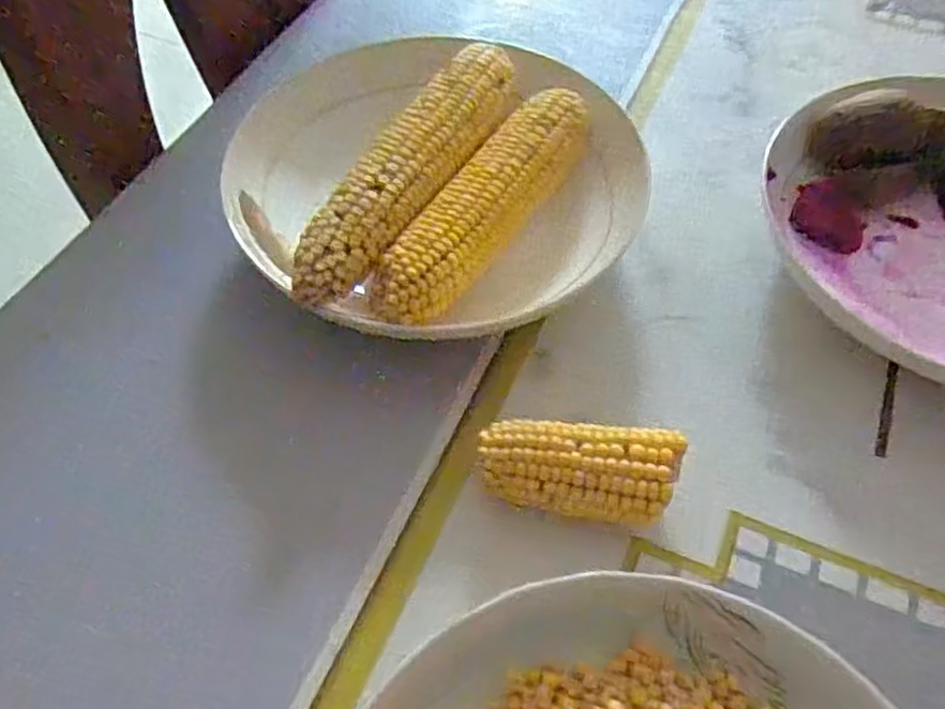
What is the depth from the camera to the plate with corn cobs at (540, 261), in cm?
38.6
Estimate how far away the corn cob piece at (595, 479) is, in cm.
30.1
